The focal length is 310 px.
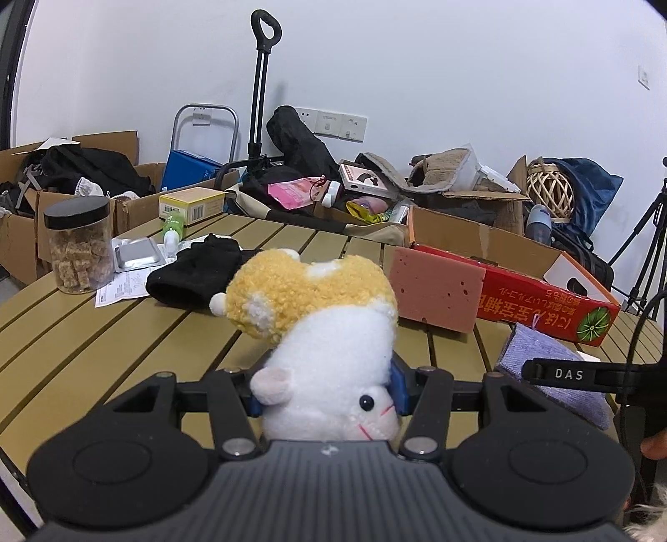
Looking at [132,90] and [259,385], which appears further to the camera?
[132,90]

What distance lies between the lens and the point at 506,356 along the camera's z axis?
0.249m

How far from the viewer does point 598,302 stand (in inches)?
11.74

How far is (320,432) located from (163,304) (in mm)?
254

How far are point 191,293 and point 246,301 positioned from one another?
0.130 m

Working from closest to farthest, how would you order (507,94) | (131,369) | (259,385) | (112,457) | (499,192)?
(112,457) < (259,385) < (131,369) < (499,192) < (507,94)

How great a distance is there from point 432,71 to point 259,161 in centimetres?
67.4

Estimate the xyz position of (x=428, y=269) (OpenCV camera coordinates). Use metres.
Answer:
(0.099, -0.010, 0.308)

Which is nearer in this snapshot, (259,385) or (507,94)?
(259,385)

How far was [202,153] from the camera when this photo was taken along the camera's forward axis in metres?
1.096

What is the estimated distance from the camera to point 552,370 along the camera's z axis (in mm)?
174

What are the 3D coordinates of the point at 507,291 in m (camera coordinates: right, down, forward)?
(0.211, 0.015, 0.328)

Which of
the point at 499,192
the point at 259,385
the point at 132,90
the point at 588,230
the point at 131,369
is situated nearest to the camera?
the point at 259,385

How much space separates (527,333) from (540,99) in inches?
41.45

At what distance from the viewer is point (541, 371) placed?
0.180 metres

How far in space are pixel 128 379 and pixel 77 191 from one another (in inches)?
27.45

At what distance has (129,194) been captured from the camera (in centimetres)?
62.0

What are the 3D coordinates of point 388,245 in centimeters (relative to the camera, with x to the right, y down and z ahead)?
(10.1, -5.9, 54.4)

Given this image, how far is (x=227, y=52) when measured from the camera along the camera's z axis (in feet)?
3.010

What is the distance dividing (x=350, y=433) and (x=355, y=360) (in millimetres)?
28

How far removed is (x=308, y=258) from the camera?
1.448ft

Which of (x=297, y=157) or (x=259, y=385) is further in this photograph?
(x=297, y=157)

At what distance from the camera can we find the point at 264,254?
182mm
